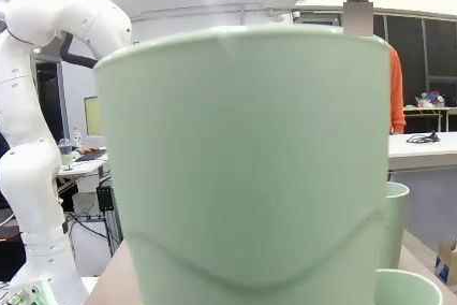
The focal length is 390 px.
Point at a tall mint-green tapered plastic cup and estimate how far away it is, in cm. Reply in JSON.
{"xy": [250, 169], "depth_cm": 6.6}
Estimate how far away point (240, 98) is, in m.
0.06
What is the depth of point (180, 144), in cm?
6.8
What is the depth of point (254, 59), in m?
0.06
